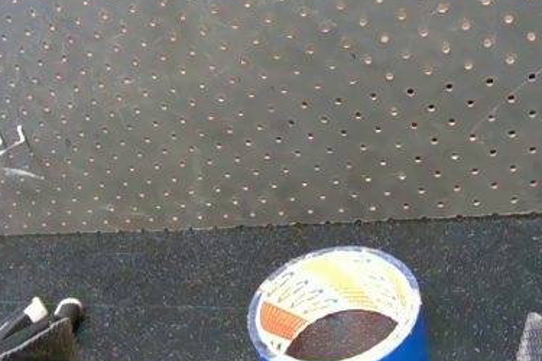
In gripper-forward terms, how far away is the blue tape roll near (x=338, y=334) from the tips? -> 13.9 centimetres.
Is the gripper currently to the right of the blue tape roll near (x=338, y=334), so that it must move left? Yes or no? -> No.
